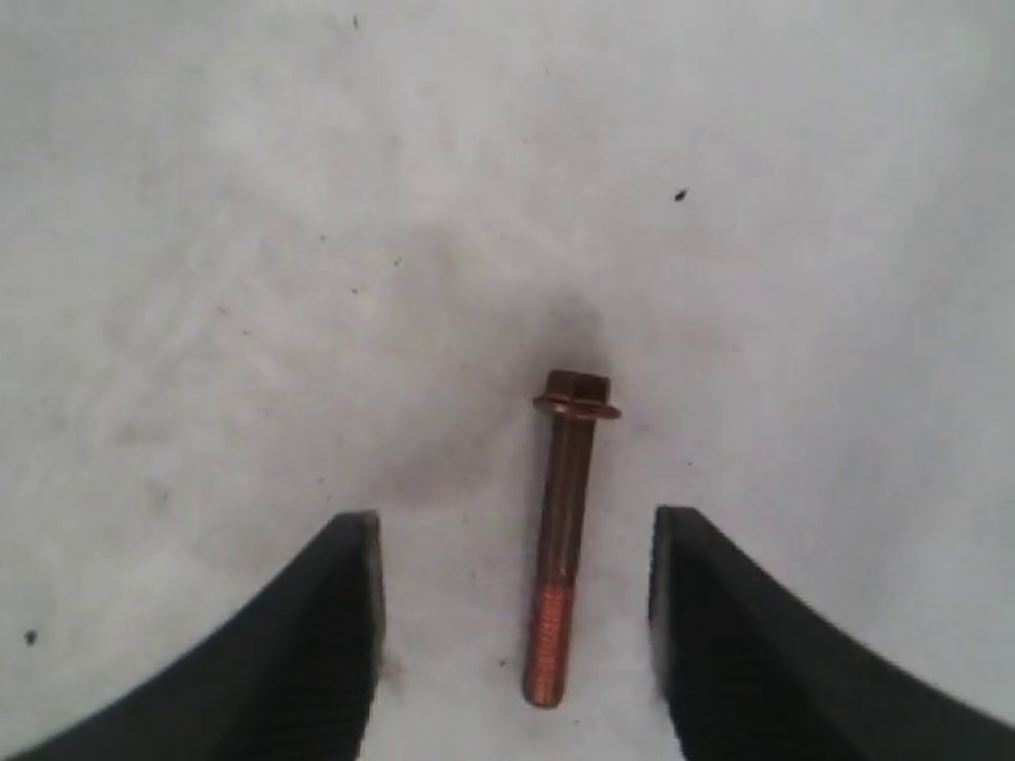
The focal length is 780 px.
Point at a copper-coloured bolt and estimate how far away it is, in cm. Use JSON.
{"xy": [563, 541], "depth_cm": 17.8}
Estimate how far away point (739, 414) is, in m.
0.20
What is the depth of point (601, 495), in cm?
19.2
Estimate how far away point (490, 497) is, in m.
0.18
